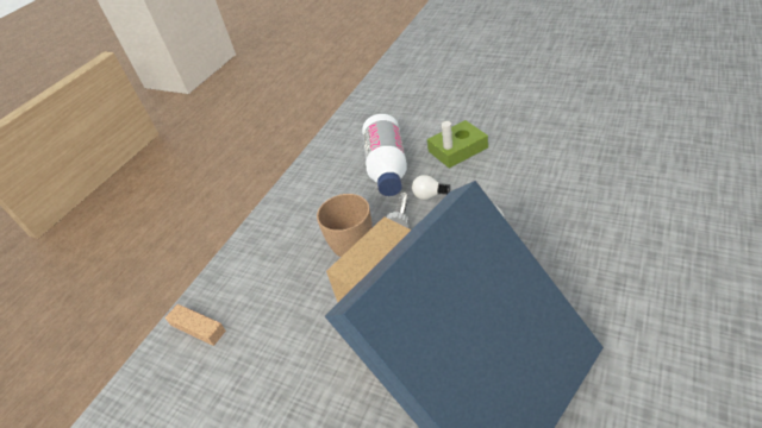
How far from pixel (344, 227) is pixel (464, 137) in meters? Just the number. 0.22
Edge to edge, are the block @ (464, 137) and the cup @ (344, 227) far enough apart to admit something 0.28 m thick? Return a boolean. False
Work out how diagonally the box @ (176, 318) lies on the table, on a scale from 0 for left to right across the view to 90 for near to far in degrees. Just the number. 28
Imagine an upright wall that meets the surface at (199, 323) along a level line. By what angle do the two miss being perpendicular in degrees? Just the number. 0
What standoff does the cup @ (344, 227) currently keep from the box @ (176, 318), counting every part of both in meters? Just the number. 0.14
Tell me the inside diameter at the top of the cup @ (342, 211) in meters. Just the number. 0.06
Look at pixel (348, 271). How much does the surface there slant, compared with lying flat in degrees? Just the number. 0
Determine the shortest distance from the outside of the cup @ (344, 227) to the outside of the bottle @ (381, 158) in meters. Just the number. 0.04
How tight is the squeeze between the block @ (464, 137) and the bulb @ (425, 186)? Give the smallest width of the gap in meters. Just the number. 0.04
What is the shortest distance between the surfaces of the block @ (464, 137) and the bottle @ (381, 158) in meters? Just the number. 0.03
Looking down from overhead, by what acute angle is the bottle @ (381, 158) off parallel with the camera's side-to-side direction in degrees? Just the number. 85
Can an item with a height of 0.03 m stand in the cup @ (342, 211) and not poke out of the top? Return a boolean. True
